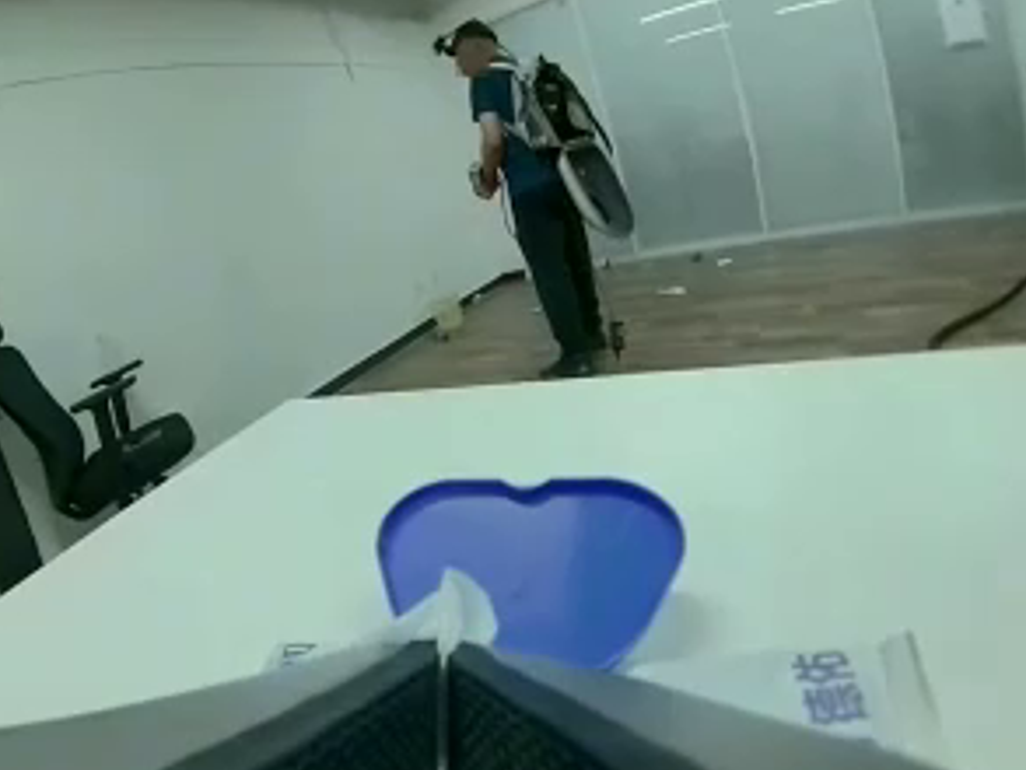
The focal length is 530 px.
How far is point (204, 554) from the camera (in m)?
0.319
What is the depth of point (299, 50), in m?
3.063
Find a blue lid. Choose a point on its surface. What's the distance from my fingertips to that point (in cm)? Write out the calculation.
Where the fingertips would meet: at (409, 639), depth ~ 10.7 cm
Blue lid: at (572, 561), depth ~ 16.7 cm
Ahead = object depth - fingertip depth = 16.7 - 10.7 = 6.0 cm
Right of the fingertips ~ 5.0 cm
Down from the fingertips ~ 0.3 cm
Distance = sqrt(ahead**2 + right**2 + down**2) = sqrt(6.0**2 + 5.0**2 + 0.3**2) = 7.8 cm
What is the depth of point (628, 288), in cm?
341.1
